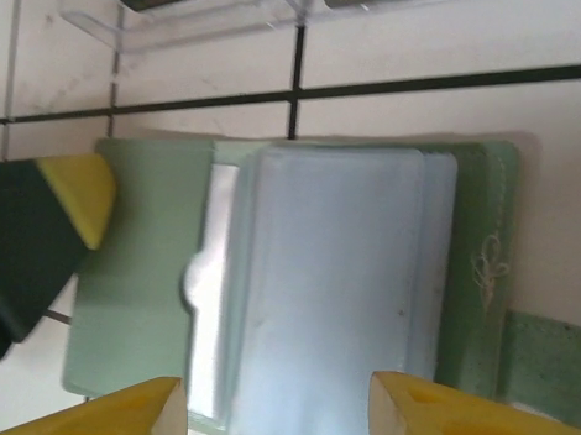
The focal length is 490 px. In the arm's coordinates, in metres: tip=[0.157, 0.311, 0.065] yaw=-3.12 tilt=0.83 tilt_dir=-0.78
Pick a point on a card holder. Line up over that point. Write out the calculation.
Card holder: pixel (352, 292)
Spot straight below the gripper: (389, 360)
Gap right in the image ~ -0.011 m
Gap up in the image ~ 0.018 m
Image right, in the arm's axes = (cos(yaw), sin(yaw)) = (cos(-3.12), sin(-3.12)) = (-1.000, -0.022)
Image up, in the arm's axes = (-sin(yaw), cos(yaw)) = (0.022, -1.000)
Move = gap right * image right + gap up * image up = -0.011 * (-1.000, -0.022) + 0.018 * (0.022, -1.000) = (0.011, -0.018) m
New position = tip + move = (0.157, 0.311) + (0.011, -0.018) = (0.168, 0.293) m
Length of the move = sqrt(0.011**2 + (-0.018)**2) = 0.021 m
Lined up to begin with (within 0.02 m)? 0.021 >= 0.02, so no
